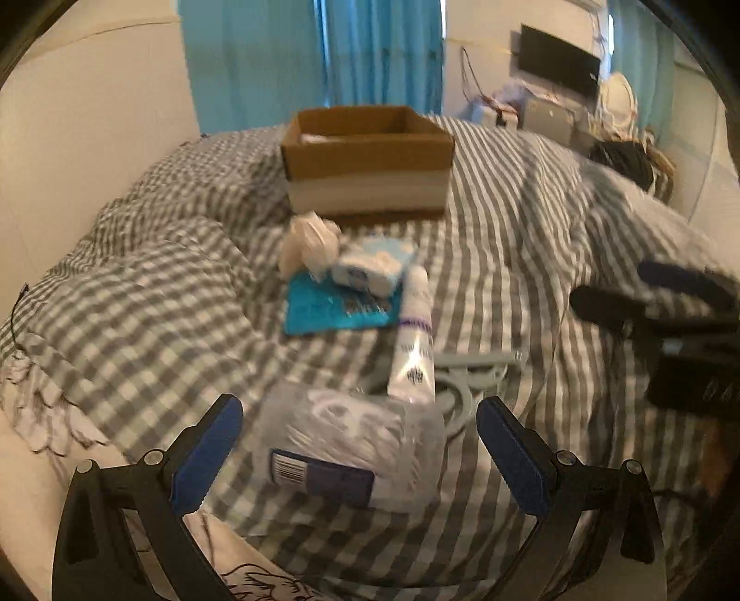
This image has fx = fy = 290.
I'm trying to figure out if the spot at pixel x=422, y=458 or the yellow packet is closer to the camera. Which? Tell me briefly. I don't see a yellow packet.
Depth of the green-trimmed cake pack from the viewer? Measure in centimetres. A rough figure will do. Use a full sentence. I can't find the green-trimmed cake pack in this picture.
Please report the distance between the lens and the tissue pack at x=374, y=268. Measure in centimetres. A rough figure will do. Use a full sentence. The camera sees the tissue pack at x=374, y=268 at a depth of 21 cm.
Point to a white tube. x=413, y=333
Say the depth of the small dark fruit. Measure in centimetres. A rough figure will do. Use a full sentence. I'd need a view that shows the small dark fruit, and this one doesn't.
the spot at pixel x=451, y=445 further than 25 cm from cam No.
I'd like to know the distance between the spot at pixel x=434, y=395 and the spot at pixel x=490, y=205. Measure in centimetres. A rough figure will do. Use a full sentence. The direct distance between the spot at pixel x=434, y=395 and the spot at pixel x=490, y=205 works out to 29 cm.
